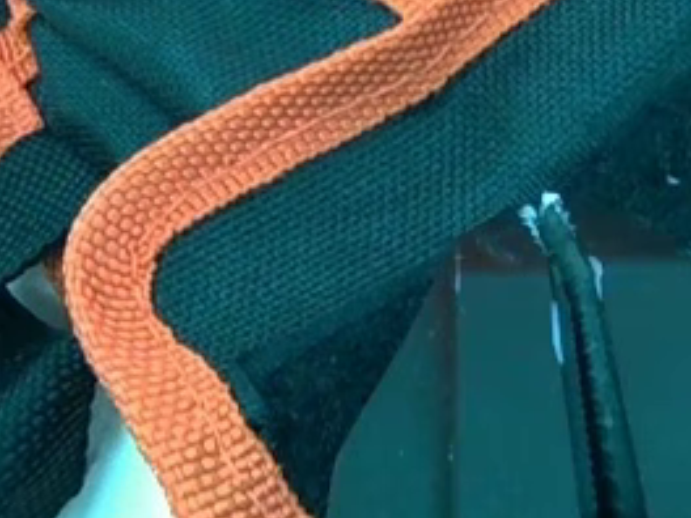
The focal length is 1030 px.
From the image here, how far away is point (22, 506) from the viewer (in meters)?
0.113

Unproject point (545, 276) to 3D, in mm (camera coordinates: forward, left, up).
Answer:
(80, -16, -1)

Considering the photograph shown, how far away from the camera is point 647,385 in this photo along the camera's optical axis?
66mm

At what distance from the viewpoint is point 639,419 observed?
64 millimetres

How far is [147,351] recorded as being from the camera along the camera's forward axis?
4.07 inches

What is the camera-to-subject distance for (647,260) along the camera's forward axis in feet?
0.266

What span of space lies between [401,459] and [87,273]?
0.164 feet

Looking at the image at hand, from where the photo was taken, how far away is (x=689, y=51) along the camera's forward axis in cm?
10.6

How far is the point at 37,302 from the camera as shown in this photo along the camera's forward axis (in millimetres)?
116

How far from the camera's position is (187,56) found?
0.391 ft

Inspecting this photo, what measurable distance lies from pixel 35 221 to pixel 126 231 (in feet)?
0.055

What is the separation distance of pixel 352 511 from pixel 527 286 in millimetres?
24

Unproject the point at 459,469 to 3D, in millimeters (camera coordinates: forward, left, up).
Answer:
(63, -7, -13)

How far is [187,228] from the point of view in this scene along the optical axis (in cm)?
10.7

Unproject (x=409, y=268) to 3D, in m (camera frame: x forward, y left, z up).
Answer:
(0.103, -0.007, -0.001)
